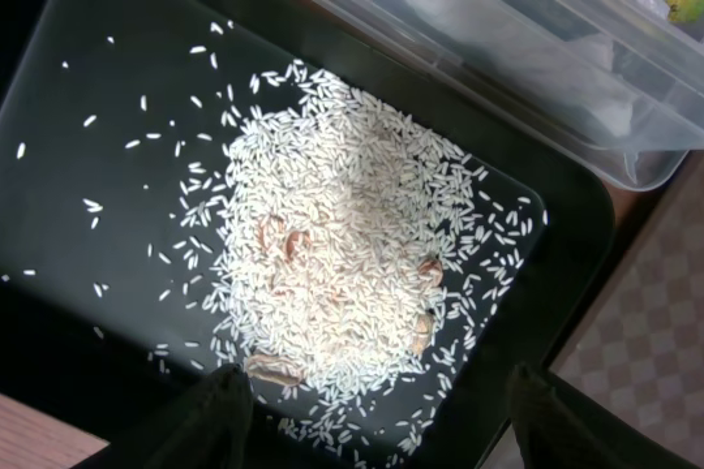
how much left or right till im lined up with the black tray located at (81, 377)
Round it.
Left 13 cm.
How far in front of the end effector tip, along its axis, is the black tray located at (81, 377)? Round it.
7 cm.
